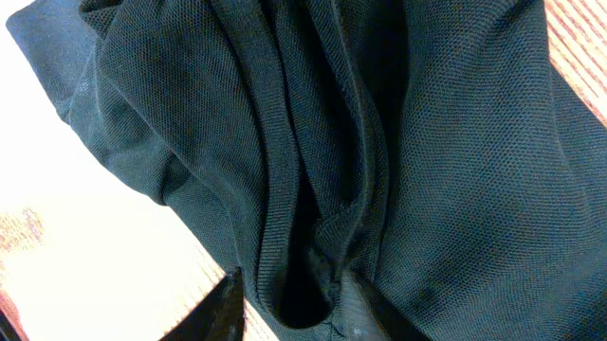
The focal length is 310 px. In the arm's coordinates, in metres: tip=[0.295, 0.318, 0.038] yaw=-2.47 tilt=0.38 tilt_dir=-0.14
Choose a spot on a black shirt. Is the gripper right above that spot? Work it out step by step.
Black shirt: at (455, 170)
Going straight down, the gripper lands at: (312, 260)
Offset right in the image: about 0.045 m
Offset up in the image: about 0.034 m
Image right, in the arm's axes = (cos(yaw), sin(yaw)) = (cos(-2.47), sin(-2.47)) = (-0.783, -0.622)
Image up, in the arm's axes = (-sin(yaw), cos(yaw)) = (0.622, -0.783)
Move = offset right * image right + offset up * image up = 0.045 * (-0.783, -0.622) + 0.034 * (0.622, -0.783) = (-0.014, -0.055) m
New position = tip + move = (0.295, 0.318) + (-0.014, -0.055) = (0.281, 0.263) m
Distance to move = sqrt((-0.014)^2 + (-0.055)^2) = 0.057 m
Lined up (within 0.02 m)? 0.057 >= 0.02, so no
